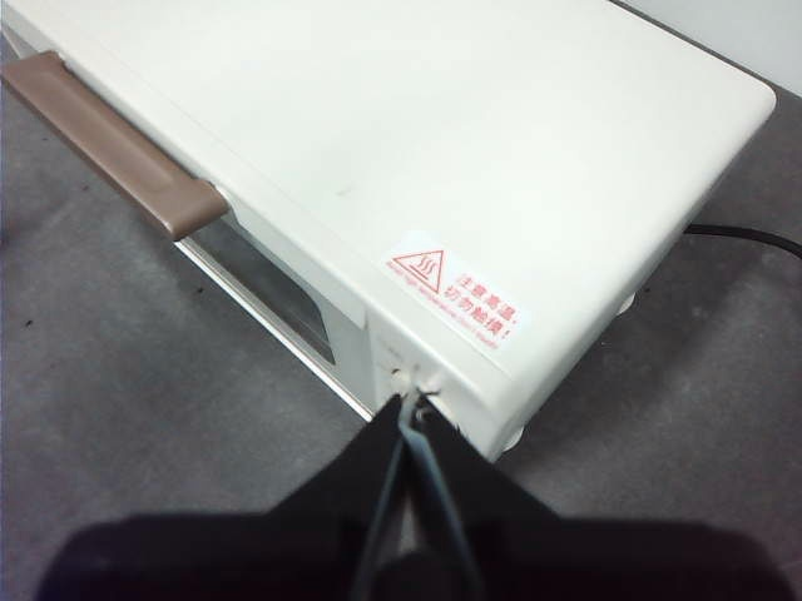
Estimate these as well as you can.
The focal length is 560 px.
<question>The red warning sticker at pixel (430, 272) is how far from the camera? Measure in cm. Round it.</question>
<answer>20 cm.</answer>
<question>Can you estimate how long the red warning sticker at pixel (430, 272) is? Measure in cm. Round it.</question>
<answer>5 cm.</answer>
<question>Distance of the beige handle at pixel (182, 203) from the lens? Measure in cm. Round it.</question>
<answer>22 cm.</answer>
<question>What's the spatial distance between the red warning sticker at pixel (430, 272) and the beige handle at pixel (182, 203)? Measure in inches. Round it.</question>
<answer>4 in.</answer>
